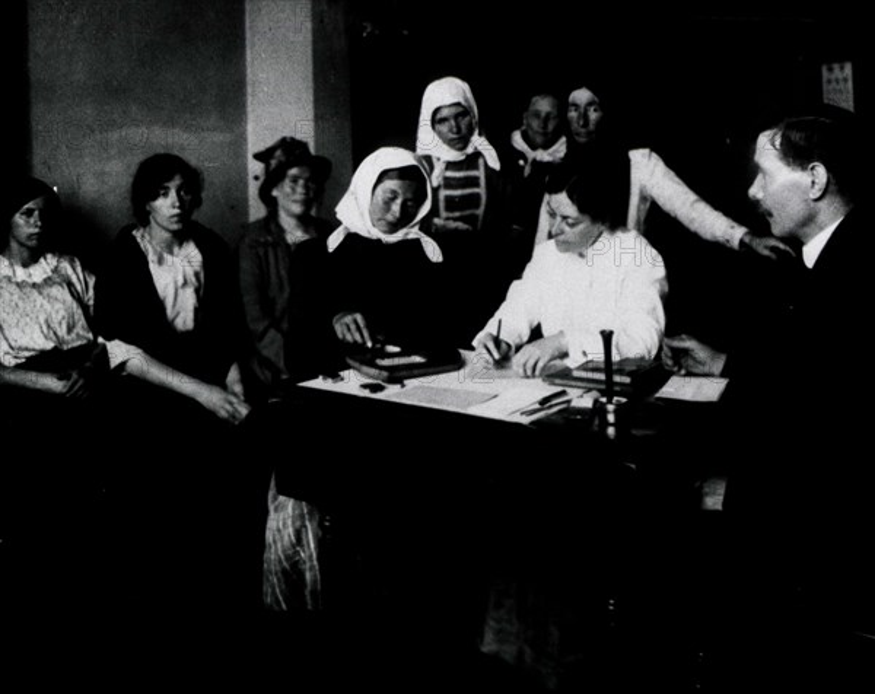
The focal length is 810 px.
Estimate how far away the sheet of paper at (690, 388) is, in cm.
226.6
